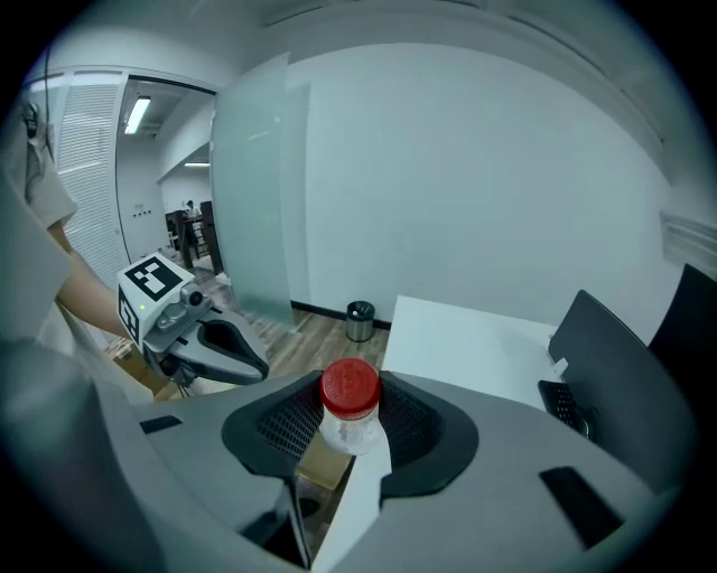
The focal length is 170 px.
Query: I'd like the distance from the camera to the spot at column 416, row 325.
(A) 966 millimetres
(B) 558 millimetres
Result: B
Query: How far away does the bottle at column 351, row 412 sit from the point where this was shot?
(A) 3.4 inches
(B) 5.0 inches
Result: A
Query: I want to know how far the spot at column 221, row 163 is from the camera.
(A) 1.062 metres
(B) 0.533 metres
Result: A
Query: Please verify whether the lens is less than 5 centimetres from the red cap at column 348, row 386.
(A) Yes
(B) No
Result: B
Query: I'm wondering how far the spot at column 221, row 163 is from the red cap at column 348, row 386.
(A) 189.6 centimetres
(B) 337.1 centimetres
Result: A
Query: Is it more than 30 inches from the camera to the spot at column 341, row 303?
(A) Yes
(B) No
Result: A
